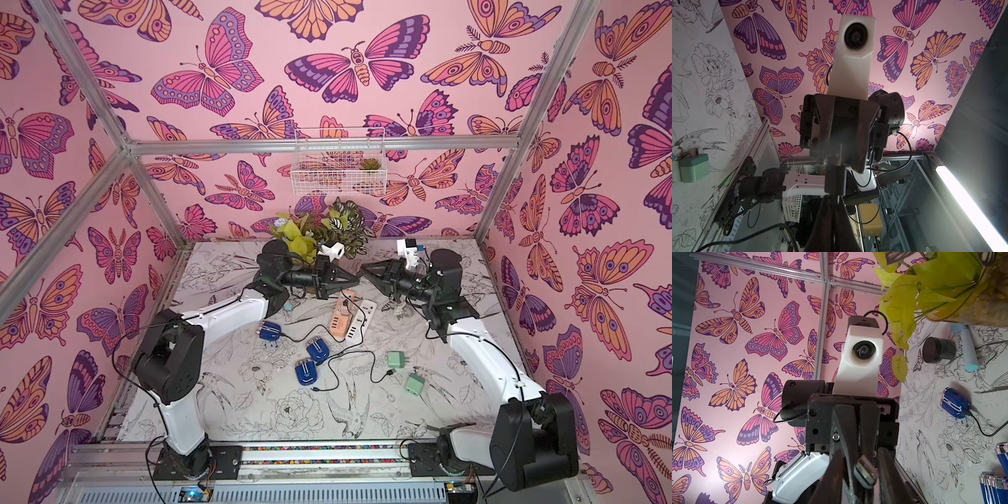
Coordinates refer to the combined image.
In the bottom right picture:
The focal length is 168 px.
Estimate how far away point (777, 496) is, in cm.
34.5
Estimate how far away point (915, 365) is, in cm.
66.7
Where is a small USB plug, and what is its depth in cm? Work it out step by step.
Pixel: (865, 472)
Edges: (857, 480), (873, 466)
Size in pixels = √((873 − 857)² + (480 − 466)²) = 21 px
Physical size ≈ 1.3 cm
Depth = focal length × physical size ÷ size in pixels = 168 × 1.3 ÷ 21 = 10.4 cm
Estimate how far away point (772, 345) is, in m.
0.77
